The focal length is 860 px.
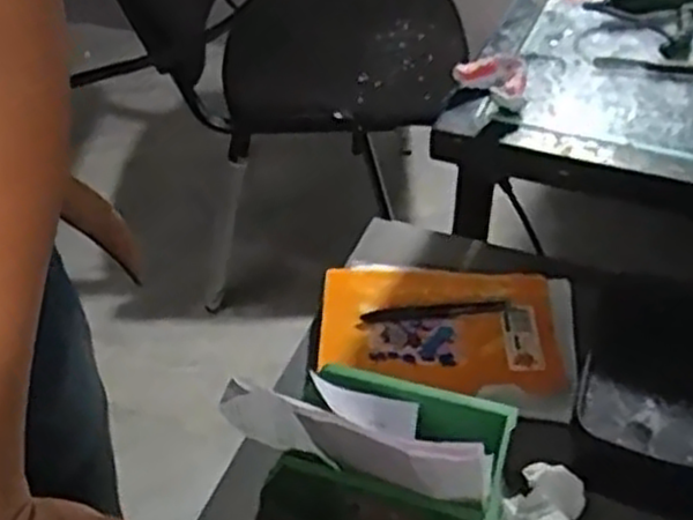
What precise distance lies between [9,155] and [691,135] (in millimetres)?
603

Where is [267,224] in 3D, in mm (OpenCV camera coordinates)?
(-155, -69, 1674)

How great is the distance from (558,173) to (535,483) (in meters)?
0.24

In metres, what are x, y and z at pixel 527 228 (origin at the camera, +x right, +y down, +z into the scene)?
(0.216, -0.039, 1.064)

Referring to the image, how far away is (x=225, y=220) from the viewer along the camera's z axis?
1526 millimetres

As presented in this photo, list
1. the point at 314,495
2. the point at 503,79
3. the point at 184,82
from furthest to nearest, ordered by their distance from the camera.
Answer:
the point at 184,82, the point at 503,79, the point at 314,495

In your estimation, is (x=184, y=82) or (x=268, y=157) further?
(x=268, y=157)

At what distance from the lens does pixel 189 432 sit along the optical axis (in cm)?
142.1

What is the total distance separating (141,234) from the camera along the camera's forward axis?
156.6 centimetres

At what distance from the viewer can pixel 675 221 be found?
0.72 metres

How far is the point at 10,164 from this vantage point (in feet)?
0.92

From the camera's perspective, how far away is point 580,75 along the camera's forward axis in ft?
2.63

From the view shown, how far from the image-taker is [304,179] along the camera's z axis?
1532mm

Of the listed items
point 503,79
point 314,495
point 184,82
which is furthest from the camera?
point 184,82

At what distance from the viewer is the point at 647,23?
2.730 ft

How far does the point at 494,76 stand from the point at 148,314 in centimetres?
96.7

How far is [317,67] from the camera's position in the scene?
53.98 inches

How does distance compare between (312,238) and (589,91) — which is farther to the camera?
(312,238)

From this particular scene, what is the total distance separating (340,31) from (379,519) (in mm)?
979

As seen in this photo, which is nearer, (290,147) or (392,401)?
(392,401)

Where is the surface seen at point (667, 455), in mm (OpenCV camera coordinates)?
(222, 136, 629)

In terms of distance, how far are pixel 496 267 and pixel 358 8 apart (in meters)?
0.82

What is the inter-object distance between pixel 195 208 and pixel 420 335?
846 millimetres
